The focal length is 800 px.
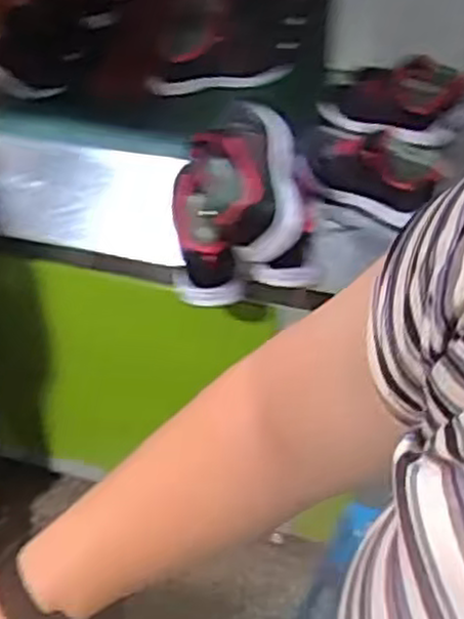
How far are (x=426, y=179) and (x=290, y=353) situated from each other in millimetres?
738

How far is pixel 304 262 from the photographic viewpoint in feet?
3.439

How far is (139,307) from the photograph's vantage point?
1.329 metres

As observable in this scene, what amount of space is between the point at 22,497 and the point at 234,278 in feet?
2.767

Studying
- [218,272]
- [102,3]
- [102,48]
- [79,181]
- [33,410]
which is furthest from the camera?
[102,3]

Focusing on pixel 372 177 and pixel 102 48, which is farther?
pixel 102 48

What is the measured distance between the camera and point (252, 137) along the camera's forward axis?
1.043m

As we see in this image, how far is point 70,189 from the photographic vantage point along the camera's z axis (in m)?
1.274

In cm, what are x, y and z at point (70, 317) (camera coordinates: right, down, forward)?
(-26.7, 1.3, 130.3)

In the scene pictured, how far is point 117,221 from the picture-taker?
1.231 meters

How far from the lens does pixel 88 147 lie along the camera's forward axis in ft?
4.535

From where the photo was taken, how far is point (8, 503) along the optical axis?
5.253 ft

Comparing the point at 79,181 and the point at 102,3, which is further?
the point at 102,3

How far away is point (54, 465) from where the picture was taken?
1690mm

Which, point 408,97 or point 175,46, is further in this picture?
point 175,46

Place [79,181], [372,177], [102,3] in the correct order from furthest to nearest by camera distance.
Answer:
[102,3] → [79,181] → [372,177]

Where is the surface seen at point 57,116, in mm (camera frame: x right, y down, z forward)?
(-326, -361, 1470)

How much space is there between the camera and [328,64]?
152.9cm

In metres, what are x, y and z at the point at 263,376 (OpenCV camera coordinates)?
(0.018, 0.038, 0.452)

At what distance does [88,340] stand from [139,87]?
51.6 cm

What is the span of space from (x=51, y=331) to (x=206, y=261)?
41.4 centimetres

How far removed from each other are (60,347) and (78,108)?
0.473 metres

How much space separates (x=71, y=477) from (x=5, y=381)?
1.381ft
